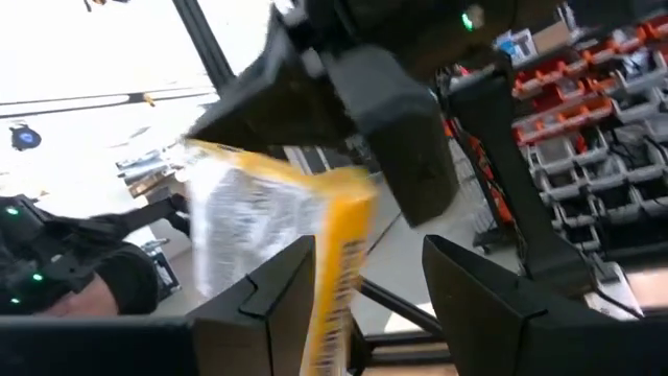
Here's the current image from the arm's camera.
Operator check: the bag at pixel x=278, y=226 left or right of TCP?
From what I can see, left.
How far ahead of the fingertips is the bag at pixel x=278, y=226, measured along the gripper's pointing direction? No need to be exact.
Close to 2 cm.
